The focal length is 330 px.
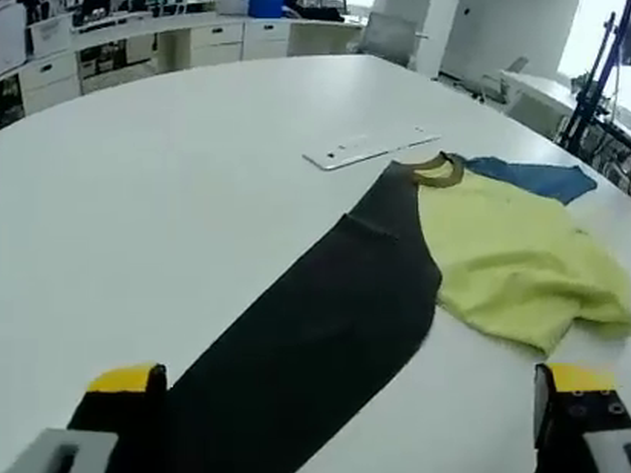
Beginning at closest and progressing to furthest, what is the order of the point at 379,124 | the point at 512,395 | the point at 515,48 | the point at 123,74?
the point at 512,395, the point at 379,124, the point at 123,74, the point at 515,48

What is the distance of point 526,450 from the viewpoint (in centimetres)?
16.9

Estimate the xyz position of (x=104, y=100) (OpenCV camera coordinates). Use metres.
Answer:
(-0.474, -0.294, 0.557)

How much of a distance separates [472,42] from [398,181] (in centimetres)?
524.9

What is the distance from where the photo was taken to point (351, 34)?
2633mm

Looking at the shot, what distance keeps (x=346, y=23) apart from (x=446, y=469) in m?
3.049

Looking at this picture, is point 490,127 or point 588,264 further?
point 490,127

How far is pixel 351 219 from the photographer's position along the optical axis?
13.53 inches

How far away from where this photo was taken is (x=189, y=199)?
343mm

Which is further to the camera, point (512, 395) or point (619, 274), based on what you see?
point (619, 274)

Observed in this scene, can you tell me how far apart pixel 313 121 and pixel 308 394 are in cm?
44.6

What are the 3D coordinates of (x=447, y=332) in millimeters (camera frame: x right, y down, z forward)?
(113, 84, 254)

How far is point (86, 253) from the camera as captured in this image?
0.265m

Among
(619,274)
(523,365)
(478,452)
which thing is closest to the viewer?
(478,452)

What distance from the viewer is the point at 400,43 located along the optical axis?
7.959 ft

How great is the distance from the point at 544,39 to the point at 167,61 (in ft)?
15.927

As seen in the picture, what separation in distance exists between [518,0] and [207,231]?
5.471 metres

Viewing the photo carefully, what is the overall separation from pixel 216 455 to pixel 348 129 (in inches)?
19.60

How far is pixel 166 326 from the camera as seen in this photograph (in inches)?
8.99

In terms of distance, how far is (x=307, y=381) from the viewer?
212mm

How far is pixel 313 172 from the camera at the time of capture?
0.413 metres

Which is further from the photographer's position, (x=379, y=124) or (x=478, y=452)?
(x=379, y=124)

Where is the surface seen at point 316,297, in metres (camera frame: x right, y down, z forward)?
(0.000, 0.051, 0.267)
